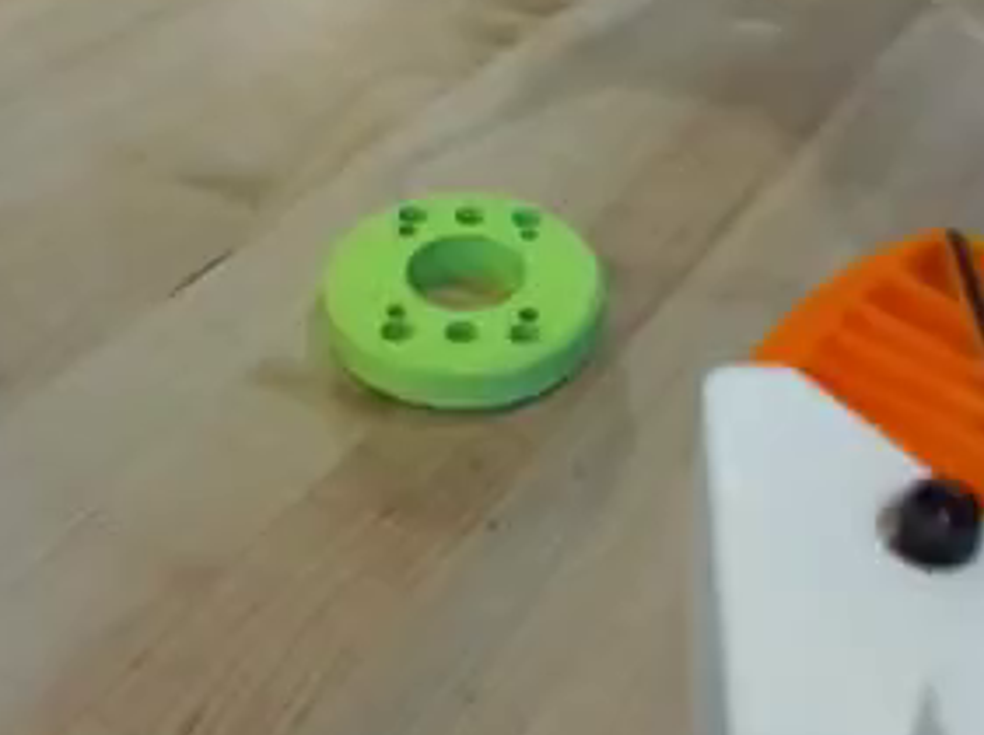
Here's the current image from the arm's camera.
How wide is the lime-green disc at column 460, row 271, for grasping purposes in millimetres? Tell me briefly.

About 87 mm.

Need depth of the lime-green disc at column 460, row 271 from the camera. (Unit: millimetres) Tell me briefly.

Maybe 429 mm.

